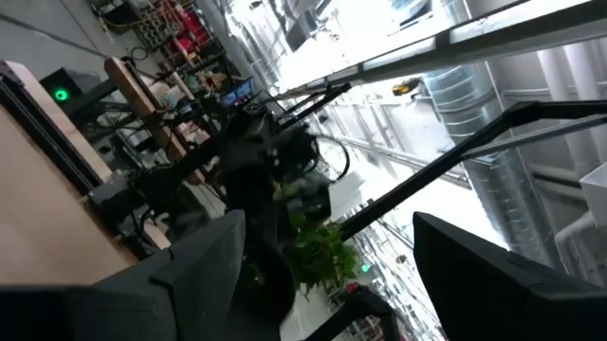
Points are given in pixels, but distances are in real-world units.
how far is it pixel 422,60 to pixel 109,198
Answer: 74.8 inches
Distance from pixel 199,45 to pixel 21,120?
Answer: 204.2 inches
How far does pixel 27,171 sit from pixel 53,206?
Answer: 1.8 inches
Does pixel 53,206 sit beyond the 30 inches mark from the camera?
Answer: no
Can you tell how far pixel 27,171 is from the camera?
Answer: 13.6 inches
What's the z-distance of pixel 422,60 from the camera?
Answer: 76.7 inches
Give the depth of pixel 21,120 relative to the camera.
Answer: 24.3 inches
